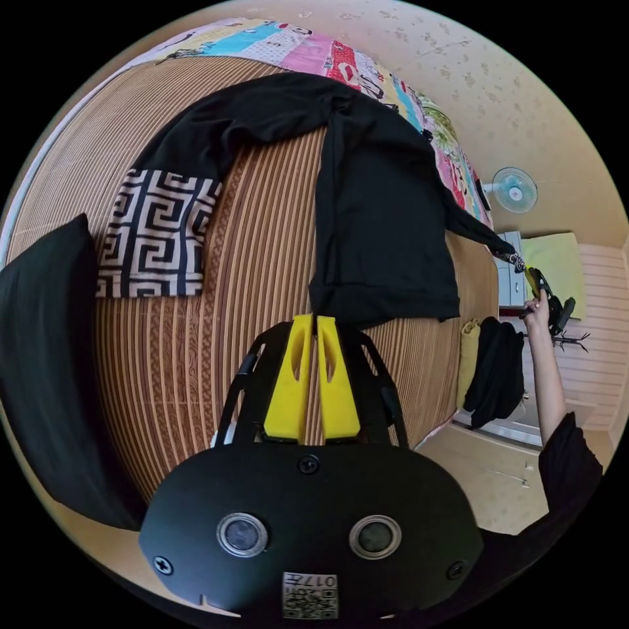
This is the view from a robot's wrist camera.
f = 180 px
(1) what is distance of the ribbed brown bamboo mat at pixel (255, 262) to the camera
Solution: 0.195 meters
(2) For this image, is the camera closer to the surface at (202, 403) or not, when compared with the surface at (457, 180)? Answer yes or no.
Solution: Yes
(3) Distance of the surface at (203, 390) from the lens?
Solution: 0.171 meters
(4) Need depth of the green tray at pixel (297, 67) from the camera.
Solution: Not found
